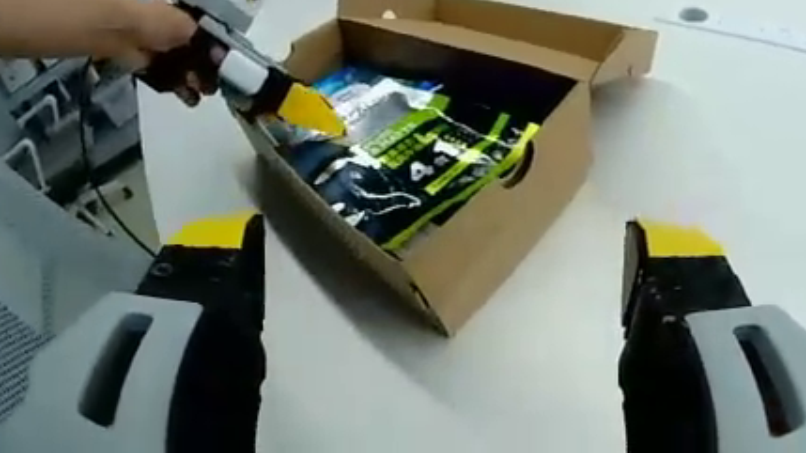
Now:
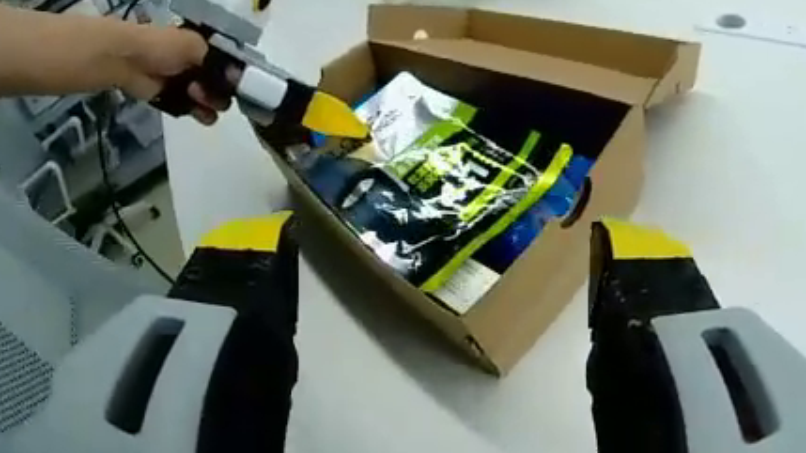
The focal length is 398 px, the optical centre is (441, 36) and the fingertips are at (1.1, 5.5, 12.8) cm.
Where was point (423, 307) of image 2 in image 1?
[383, 272]
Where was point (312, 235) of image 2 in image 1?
[280, 205]
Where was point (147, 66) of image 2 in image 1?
[138, 40]
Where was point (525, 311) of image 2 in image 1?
[468, 268]
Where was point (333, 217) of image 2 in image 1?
[300, 184]
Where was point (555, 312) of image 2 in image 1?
[503, 276]
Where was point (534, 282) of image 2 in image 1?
[477, 238]
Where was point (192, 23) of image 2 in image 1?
[186, 4]
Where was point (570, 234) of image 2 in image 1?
[513, 194]
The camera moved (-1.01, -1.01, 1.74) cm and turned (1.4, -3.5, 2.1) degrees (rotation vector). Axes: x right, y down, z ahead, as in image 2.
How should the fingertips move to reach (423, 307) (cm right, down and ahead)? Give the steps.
Same point in image 1: (383, 272)
Lens distortion: too large to triangulate
Estimated depth ≈ 16.3 cm
Right of the camera ≈ -0.9 cm
Down from the camera ≈ 13.3 cm
Offset = (right, down, depth) − fingertips = (-0.9, 13.3, 16.3) − (1.1, 5.5, 12.8) = (-2.0, 7.8, 3.5) cm
Between the fingers? no
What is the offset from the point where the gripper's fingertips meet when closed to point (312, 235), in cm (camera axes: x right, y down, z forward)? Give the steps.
Same point in image 1: (280, 205)
Lens distortion: too large to triangulate
Estimated depth ≈ 29.5 cm
Right of the camera ≈ -10.9 cm
Down from the camera ≈ 17.0 cm
Offset = (right, down, depth) − fingertips = (-10.9, 17.0, 29.5) − (1.1, 5.5, 12.8) = (-12.0, 11.5, 16.7) cm
Between the fingers? no
